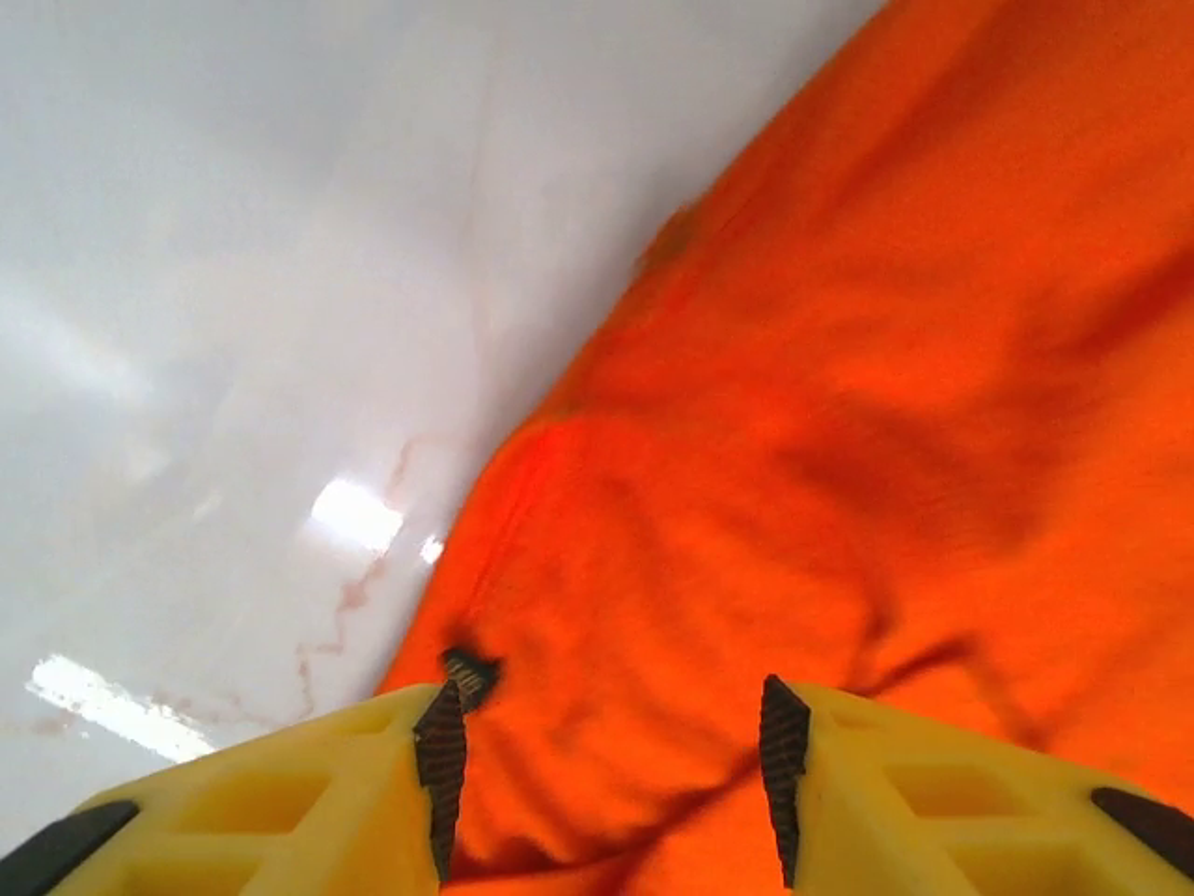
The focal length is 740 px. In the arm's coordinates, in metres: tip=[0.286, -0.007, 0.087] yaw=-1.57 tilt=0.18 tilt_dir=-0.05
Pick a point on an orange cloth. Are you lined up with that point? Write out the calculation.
Orange cloth: at (868, 448)
Going straight down, the gripper lands at: (605, 515)
Error right in the picture ≈ 0.057 m
Error up in the picture ≈ 0.015 m
Picture right, in the arm's axes = (cos(yaw), sin(yaw)) = (cos(-1.57), sin(-1.57)) = (0.001, -1.000)
Picture up, in the arm's axes = (-sin(yaw), cos(yaw)) = (1.000, 0.001)
Move = error right · picture right + error up · picture up = 0.057 · (0.001, -1.000) + 0.015 · (1.000, 0.001) = (0.015, -0.057) m
New position = tip + move = (0.286, -0.007) + (0.015, -0.057) = (0.301, -0.064) m
Distance to move = √(0.015² + (-0.057)²) = 0.059 m
Lined up (within 0.02 m)? 0.059 ≥ 0.02, so no
